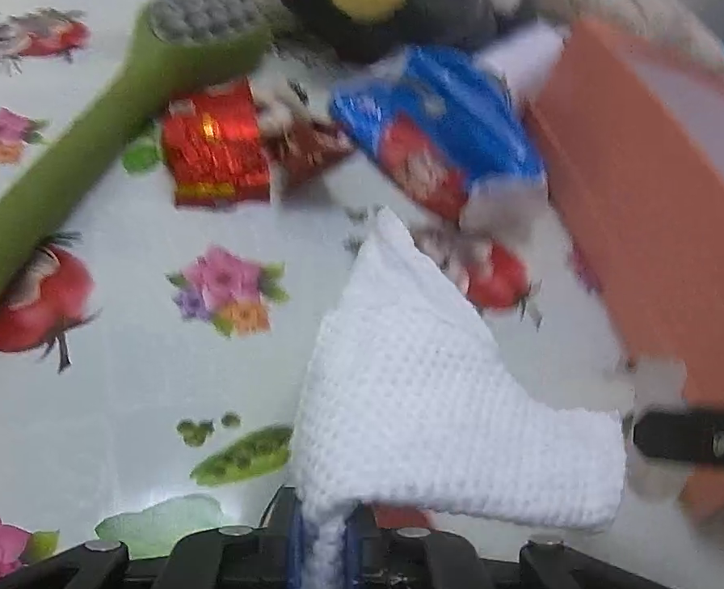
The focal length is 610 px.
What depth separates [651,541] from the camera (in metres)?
0.264

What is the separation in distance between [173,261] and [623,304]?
268 mm

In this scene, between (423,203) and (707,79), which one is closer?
(423,203)

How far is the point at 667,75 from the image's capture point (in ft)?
1.492

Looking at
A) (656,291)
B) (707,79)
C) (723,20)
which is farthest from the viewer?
(723,20)

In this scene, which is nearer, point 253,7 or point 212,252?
point 212,252

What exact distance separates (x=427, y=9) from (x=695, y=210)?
23.6 centimetres

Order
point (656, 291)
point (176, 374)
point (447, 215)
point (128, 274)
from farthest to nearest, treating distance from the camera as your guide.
point (447, 215) > point (656, 291) > point (128, 274) > point (176, 374)

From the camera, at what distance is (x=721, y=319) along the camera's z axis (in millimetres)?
284

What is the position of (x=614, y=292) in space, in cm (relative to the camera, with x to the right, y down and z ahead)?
(16.3, -0.4, 36.7)

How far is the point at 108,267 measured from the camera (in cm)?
27.7

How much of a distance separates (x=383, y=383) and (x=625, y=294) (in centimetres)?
26.5

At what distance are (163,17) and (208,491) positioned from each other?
319mm

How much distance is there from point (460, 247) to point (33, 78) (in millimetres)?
309

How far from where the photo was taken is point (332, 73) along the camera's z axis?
463 mm

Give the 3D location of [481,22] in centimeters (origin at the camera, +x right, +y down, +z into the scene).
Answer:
(10.3, -23.4, 47.6)

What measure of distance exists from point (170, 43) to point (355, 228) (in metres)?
0.179

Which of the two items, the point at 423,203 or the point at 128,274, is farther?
the point at 423,203

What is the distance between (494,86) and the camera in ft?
1.272

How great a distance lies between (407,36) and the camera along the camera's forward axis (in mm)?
430

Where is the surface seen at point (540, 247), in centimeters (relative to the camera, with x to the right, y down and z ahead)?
(12.0, -3.3, 39.3)

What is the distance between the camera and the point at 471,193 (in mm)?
364

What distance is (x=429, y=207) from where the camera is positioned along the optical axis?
37.7 centimetres
